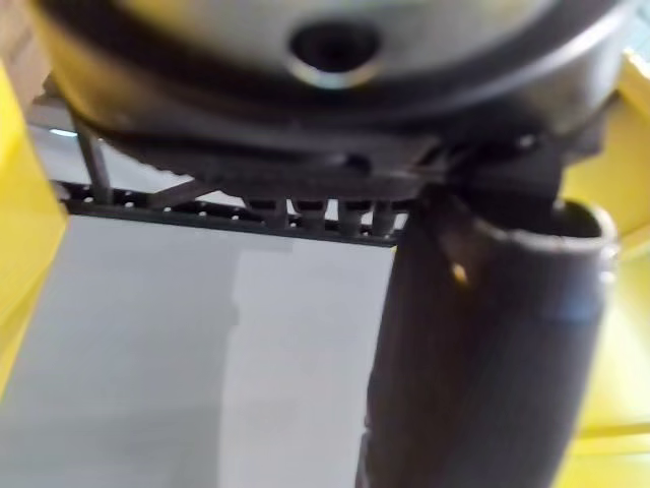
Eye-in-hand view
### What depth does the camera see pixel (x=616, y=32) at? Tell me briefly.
Looks like 3.5 cm.

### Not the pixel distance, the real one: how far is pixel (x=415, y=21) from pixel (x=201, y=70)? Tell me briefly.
Close to 2.8 cm.

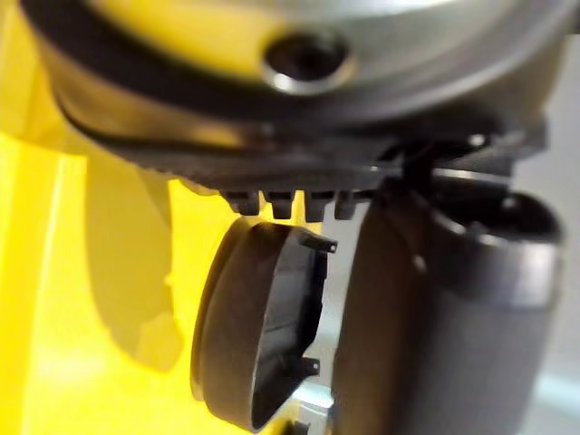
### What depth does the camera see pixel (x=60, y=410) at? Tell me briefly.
Looks like 9.0 cm.

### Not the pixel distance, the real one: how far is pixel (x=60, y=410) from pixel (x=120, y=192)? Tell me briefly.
Close to 7.8 cm.

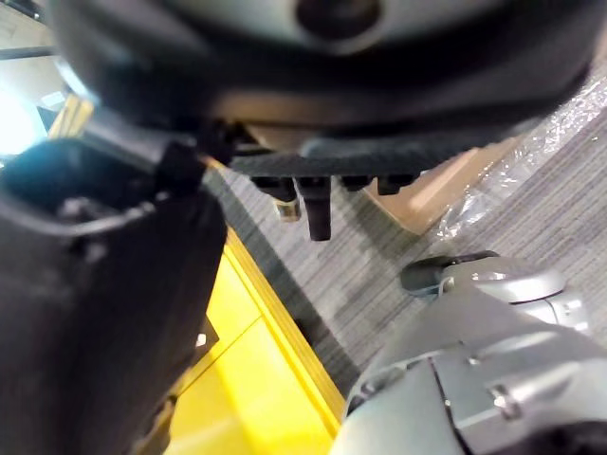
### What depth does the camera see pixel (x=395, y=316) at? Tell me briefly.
Looks like 63.5 cm.

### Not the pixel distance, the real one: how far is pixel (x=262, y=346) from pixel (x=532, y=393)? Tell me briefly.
Close to 49.3 cm.

